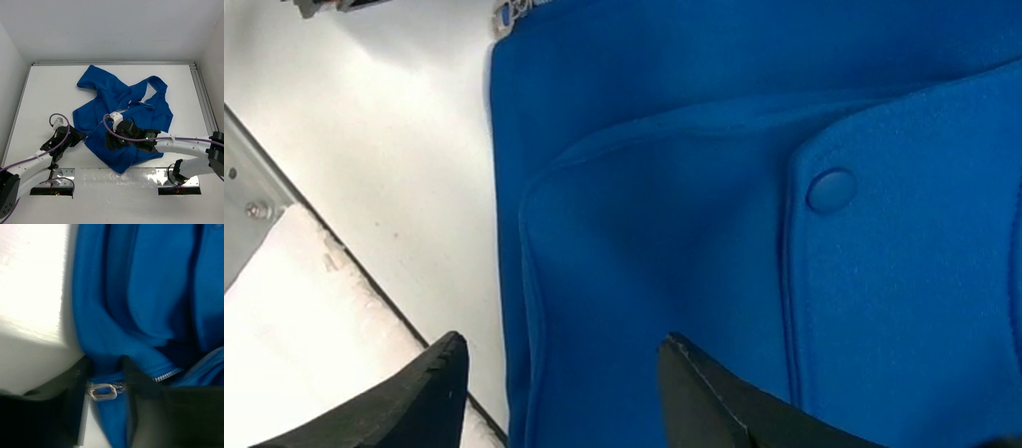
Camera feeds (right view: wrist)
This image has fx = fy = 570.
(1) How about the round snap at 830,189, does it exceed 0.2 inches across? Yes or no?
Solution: Yes.
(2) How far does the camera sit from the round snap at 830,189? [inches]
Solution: 7.0
